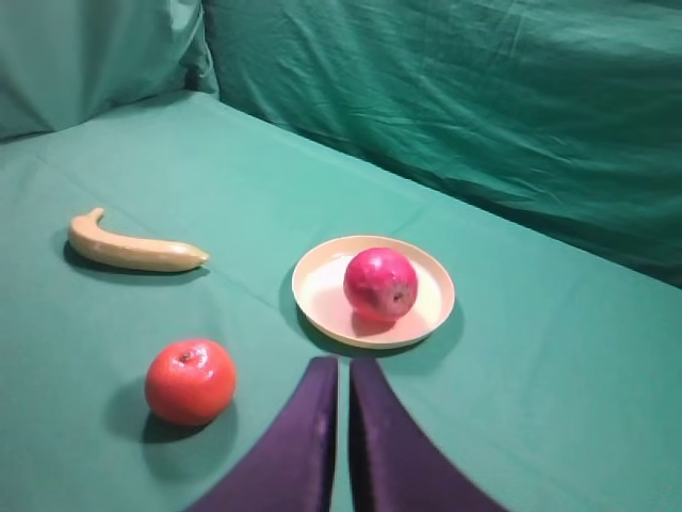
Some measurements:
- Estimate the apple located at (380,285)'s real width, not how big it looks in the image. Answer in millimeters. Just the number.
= 76
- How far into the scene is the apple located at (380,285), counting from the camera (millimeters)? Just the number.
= 527
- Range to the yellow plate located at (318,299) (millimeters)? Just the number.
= 599
